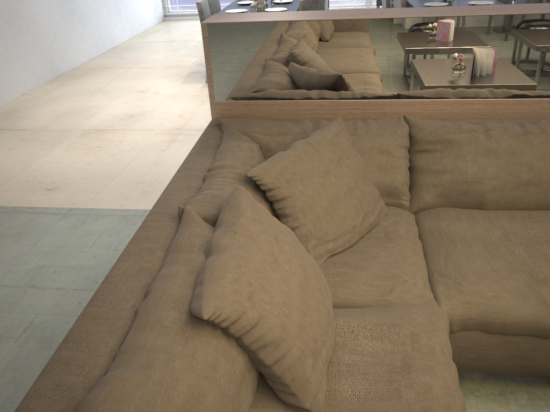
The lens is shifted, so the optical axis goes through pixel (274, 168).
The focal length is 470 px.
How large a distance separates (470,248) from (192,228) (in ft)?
2.86

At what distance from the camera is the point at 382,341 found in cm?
117

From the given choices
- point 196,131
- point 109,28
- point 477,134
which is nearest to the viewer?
point 477,134

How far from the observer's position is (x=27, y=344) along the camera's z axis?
1.75 m

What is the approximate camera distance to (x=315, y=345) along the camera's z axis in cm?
105

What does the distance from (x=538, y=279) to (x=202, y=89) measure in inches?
143

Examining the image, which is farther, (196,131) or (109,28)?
(109,28)

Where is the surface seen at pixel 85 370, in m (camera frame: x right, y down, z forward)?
(-0.34, 0.36, 0.85)

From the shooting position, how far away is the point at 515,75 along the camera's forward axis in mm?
1809

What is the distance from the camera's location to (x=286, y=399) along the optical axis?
1013 mm

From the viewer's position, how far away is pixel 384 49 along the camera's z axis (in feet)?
5.99

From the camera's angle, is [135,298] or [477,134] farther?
[477,134]

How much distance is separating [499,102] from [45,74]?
4.64 meters

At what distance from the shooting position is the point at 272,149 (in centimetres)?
173

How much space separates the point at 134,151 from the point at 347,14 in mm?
1963

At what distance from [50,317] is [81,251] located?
439mm

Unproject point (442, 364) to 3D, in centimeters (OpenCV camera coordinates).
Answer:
(40, 46, 112)

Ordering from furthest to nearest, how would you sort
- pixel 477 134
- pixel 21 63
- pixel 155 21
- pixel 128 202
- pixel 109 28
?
1. pixel 155 21
2. pixel 109 28
3. pixel 21 63
4. pixel 128 202
5. pixel 477 134

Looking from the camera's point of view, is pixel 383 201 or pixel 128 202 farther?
pixel 128 202

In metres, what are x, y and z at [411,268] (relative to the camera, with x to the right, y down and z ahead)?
(0.41, 0.30, 1.42)

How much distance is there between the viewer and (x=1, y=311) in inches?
75.3

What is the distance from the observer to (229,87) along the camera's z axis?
1.97m

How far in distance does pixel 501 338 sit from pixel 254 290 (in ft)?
2.51
